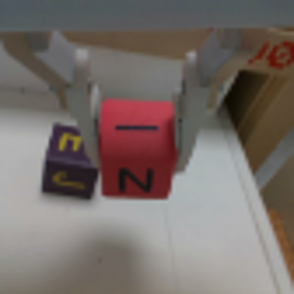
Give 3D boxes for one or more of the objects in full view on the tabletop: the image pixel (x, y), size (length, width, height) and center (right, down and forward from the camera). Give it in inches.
1. purple letter block: [68, 169], [1.4, 1.3, 1.4], [-2.0, 0.4, 10.0] in

